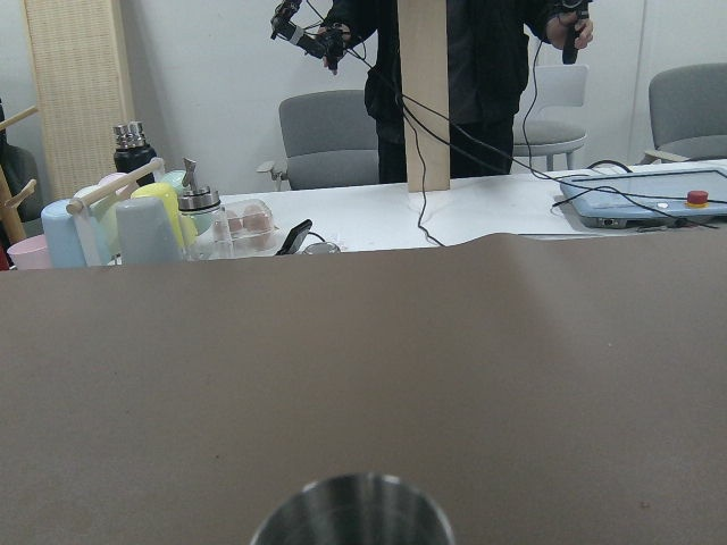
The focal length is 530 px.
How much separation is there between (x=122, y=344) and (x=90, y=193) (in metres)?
0.305

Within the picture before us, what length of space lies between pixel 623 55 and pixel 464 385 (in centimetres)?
235.2

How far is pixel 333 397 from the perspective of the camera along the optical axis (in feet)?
1.181

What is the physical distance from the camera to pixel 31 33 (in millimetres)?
2119

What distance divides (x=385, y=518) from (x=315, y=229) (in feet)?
2.547

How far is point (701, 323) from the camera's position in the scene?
40.1 centimetres

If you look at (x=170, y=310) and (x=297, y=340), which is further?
(x=170, y=310)

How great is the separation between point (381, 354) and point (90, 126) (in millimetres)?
2231

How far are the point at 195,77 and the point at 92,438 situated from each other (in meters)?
2.294

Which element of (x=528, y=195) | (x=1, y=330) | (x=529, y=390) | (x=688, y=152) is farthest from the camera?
(x=688, y=152)

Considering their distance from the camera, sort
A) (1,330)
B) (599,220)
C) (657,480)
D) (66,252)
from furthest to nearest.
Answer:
(599,220) → (66,252) → (1,330) → (657,480)

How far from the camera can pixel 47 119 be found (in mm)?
2194

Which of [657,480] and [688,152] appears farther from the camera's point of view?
[688,152]

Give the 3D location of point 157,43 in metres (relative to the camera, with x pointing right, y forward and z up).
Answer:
(-0.895, 2.282, 1.004)

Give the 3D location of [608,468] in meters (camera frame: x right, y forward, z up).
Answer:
(0.131, 0.283, -0.103)

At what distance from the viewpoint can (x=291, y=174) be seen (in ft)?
7.479

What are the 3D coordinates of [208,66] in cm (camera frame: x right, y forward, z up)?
(-68.3, 231.8, 91.9)

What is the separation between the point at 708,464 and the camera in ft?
0.911

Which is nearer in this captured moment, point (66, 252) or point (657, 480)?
point (657, 480)

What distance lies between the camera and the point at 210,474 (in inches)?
12.01

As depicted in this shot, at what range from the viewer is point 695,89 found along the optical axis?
72.36 inches

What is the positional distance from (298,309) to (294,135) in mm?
1894

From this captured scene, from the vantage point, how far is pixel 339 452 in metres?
0.312
